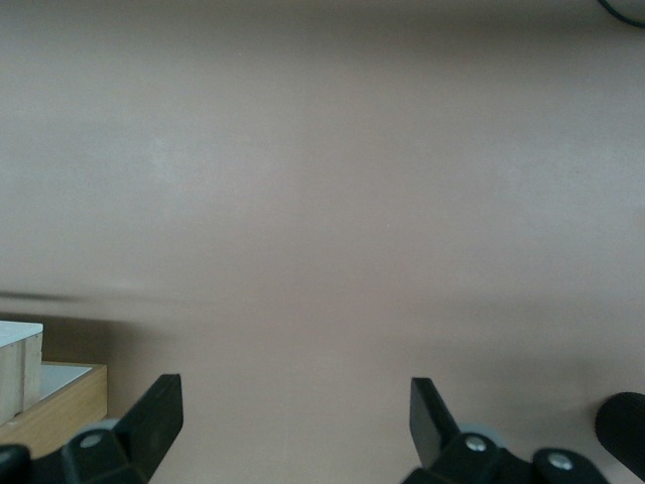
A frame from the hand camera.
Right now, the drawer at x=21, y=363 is 41.4 cm from the gripper tips.
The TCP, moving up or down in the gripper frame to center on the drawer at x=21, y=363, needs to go 9.9 cm down.
